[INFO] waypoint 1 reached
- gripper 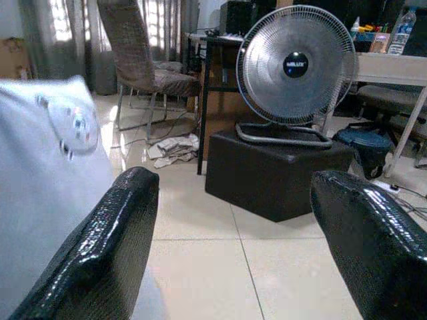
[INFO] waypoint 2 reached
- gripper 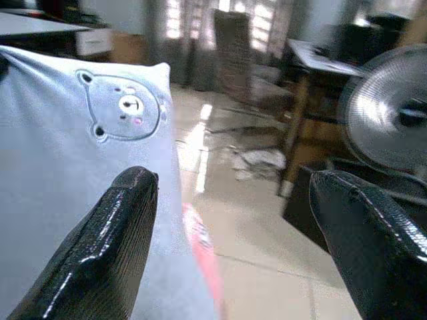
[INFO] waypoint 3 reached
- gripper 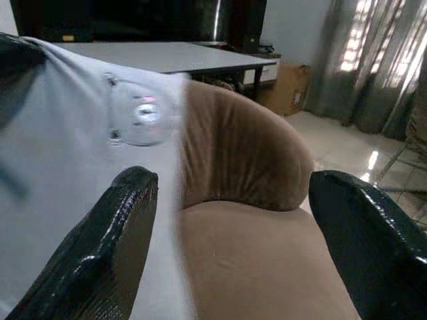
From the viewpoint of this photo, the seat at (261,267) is 0.556 m away.
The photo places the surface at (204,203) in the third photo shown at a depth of 0.782 m.
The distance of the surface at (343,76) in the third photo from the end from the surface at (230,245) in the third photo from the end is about 0.753 m.
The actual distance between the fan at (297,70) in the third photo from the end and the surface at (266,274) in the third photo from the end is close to 0.723 m.
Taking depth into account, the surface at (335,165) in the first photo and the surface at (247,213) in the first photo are 0.408 m apart.
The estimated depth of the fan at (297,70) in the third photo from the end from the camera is 0.995 m.
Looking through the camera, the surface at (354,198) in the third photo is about 0.076 m away.
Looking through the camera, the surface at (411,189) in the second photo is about 1.000 m away.
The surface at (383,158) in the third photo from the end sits 1.223 m from the camera.
